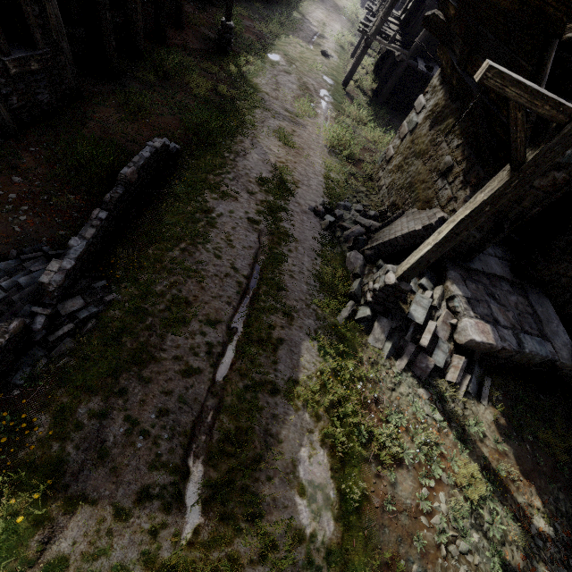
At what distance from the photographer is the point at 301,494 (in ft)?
13.2

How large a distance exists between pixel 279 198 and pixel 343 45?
72.9ft

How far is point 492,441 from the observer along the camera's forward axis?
19.3ft

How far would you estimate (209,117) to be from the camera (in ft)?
29.5

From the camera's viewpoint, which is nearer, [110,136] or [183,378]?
[183,378]

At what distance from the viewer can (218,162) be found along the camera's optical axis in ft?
26.9

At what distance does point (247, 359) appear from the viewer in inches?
197

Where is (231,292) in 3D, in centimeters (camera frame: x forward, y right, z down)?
(577, -109, 14)

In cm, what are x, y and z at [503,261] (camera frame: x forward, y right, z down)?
(828, 630, -71)

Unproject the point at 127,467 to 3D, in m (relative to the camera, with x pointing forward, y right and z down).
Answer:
(3.57, -1.98, 2.27)

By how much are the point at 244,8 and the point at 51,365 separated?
25.2 meters

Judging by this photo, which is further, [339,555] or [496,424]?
[496,424]

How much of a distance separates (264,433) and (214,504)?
1.07 meters

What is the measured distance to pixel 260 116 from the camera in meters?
11.2

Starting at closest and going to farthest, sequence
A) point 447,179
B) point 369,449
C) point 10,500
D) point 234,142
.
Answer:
point 10,500 → point 369,449 → point 447,179 → point 234,142

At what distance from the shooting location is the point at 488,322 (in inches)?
263

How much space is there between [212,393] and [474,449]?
5.20 metres

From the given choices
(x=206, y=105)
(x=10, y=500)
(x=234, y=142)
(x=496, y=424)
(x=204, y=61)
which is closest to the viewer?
(x=10, y=500)

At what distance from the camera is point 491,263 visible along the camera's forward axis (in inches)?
314

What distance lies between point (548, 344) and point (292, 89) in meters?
14.6

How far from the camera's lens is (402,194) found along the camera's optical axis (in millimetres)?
9344

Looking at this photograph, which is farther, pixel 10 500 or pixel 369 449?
pixel 369 449

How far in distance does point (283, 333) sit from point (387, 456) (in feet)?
8.91
